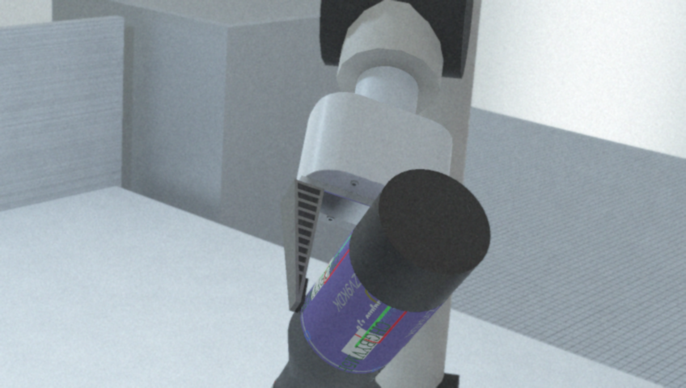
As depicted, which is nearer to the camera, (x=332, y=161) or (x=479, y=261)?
(x=479, y=261)

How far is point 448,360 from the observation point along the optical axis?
1564 mm

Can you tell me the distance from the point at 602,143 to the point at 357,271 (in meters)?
5.348

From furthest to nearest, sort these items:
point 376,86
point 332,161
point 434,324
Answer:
point 434,324
point 376,86
point 332,161

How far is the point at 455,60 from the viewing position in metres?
0.821

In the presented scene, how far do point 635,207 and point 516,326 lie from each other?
1.423 m

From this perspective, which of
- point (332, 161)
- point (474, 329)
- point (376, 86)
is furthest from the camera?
point (474, 329)

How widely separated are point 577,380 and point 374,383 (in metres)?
0.458

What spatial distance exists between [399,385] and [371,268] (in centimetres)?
54.8

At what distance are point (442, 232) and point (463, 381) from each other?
3.043 ft

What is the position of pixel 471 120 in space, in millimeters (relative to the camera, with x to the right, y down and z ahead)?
(622, -355, 6086)

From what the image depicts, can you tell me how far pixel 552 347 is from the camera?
1.628 metres

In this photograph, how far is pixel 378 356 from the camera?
0.670m

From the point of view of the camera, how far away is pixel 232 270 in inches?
71.44

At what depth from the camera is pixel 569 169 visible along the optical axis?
5.353 metres

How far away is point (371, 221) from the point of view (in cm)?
61.0

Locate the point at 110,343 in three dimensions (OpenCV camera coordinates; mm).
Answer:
(-286, 185, 1544)

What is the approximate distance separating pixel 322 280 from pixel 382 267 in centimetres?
6.8

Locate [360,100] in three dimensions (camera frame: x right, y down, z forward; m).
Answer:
(0.010, -0.056, 0.757)

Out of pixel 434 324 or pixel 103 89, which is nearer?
pixel 434 324

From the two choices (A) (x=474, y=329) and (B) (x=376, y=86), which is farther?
(A) (x=474, y=329)

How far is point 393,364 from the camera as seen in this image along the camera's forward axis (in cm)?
114.2

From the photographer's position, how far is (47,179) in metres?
2.049
